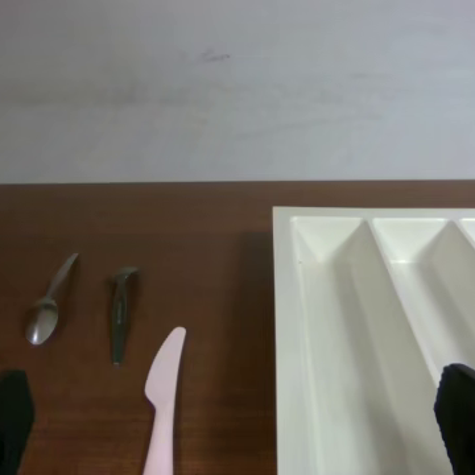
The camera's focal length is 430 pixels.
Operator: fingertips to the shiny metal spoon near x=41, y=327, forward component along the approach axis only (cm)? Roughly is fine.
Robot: 21
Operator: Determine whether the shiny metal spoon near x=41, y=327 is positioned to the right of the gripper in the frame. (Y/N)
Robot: N
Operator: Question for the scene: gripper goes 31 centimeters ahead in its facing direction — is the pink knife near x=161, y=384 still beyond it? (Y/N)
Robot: N
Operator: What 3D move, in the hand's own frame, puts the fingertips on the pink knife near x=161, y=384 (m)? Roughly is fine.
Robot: left by 0.05, down by 0.16 and forward by 0.16
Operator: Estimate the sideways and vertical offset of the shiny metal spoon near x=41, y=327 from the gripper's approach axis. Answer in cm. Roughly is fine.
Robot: left by 16 and down by 15
